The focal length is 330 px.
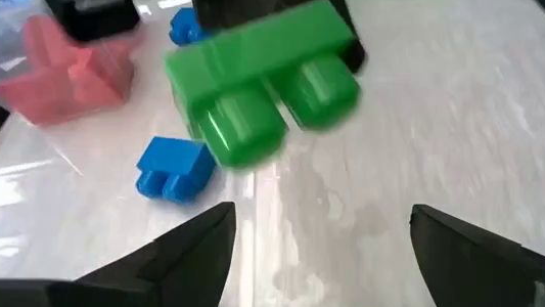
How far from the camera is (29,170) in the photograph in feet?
1.347

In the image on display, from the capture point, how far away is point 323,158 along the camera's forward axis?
0.319m

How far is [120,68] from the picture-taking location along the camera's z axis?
0.450 m

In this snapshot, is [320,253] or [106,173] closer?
[320,253]

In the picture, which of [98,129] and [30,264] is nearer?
[30,264]

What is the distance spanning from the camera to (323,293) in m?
0.244

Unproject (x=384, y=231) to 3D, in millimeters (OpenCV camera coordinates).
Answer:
(90, 63, 261)

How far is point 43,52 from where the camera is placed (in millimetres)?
371

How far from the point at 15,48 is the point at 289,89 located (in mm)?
381

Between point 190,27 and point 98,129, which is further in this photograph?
point 190,27

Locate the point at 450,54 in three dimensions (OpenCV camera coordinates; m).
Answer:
(0.199, -0.110, 0.364)

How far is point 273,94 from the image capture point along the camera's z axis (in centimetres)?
11.4

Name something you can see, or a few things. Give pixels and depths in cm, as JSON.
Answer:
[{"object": "green block", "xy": [259, 72], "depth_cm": 10.7}]

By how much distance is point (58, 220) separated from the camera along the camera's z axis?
13.81 inches

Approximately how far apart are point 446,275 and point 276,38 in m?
0.088

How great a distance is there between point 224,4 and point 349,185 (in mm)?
192

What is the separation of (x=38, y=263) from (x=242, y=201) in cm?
21.0

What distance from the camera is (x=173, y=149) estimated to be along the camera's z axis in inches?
12.84
